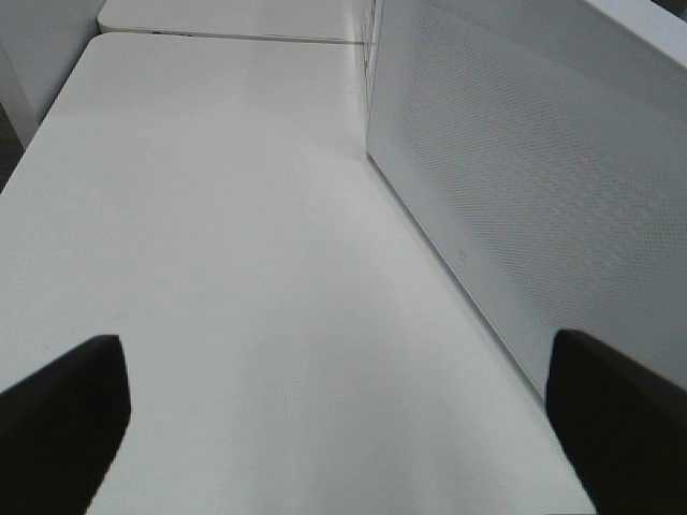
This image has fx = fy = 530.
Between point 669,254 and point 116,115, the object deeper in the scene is point 116,115.
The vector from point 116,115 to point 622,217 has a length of 498 millimeters.
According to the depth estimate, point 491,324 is 417 millimeters from the camera.
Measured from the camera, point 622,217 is 273 millimeters away.
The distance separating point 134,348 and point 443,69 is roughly 300 millimeters.
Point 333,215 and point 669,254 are 288 millimeters apart.
